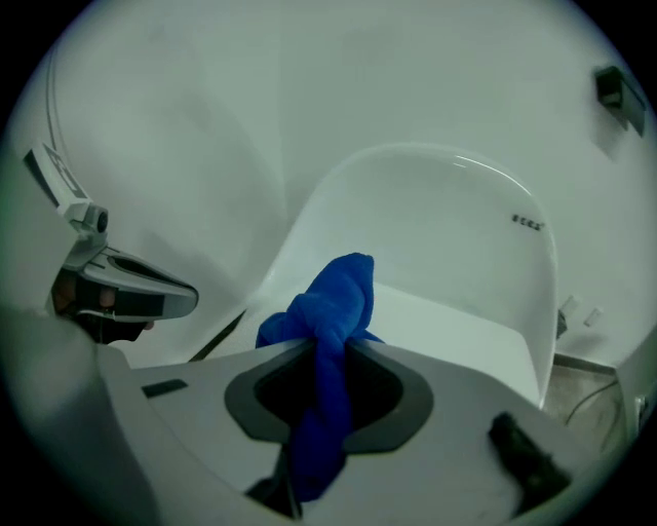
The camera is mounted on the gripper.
Depth reading at the spot at (x=231, y=351)? A rough figure will do. Use a full sentence.
Measured from the camera, the spot at (x=231, y=351) is 137 mm away.

Depth to the spot at (x=344, y=242), please. A rough figure will do. Use a full sentence.
The spot at (x=344, y=242) is at a depth of 218 mm.

The spot at (x=254, y=204) or the spot at (x=265, y=252): which one is nearer the camera? Use a full sentence.
Checking the spot at (x=254, y=204) against the spot at (x=265, y=252), the one with less depth is the spot at (x=254, y=204).

The spot at (x=358, y=225) — depth? A rough figure will do. Use a full sentence.
The spot at (x=358, y=225) appears at a camera distance of 208 mm.

